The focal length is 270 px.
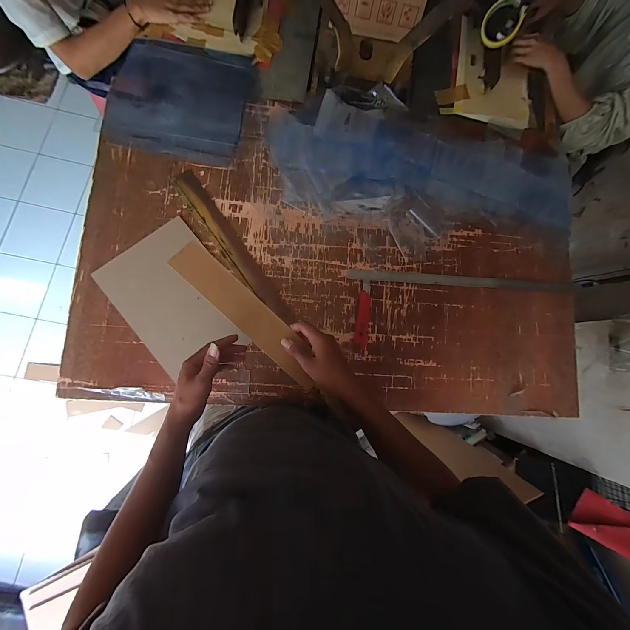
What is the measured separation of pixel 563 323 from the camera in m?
0.682

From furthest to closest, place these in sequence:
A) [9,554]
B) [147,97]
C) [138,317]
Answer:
[9,554]
[147,97]
[138,317]

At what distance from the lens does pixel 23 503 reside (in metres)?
1.408

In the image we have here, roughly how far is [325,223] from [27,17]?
96.4 centimetres

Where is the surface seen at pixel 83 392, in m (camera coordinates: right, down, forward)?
(-0.504, 0.169, 0.587)

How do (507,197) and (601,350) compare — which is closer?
(507,197)

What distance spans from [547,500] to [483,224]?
848 millimetres

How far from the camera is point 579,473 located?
87.3cm

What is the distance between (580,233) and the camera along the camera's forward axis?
1.231 m

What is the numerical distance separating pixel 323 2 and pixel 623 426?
4.682 feet

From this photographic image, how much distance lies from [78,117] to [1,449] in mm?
1980

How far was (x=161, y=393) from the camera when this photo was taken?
59.5 centimetres

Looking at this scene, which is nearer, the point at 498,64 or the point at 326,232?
the point at 326,232

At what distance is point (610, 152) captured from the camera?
3.778 feet

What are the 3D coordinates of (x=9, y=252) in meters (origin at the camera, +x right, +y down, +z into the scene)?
(-1.720, -0.354, 1.521)

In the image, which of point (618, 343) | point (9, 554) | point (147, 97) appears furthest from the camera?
point (9, 554)

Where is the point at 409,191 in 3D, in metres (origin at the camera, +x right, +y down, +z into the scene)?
(0.240, -0.314, 0.686)

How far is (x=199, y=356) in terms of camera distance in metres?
0.470

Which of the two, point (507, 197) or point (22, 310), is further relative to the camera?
point (22, 310)

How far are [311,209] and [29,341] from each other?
1.770 metres

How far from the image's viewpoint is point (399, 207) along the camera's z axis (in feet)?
2.281

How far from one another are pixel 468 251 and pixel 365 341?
14.46 inches

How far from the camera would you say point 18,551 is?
1.358m
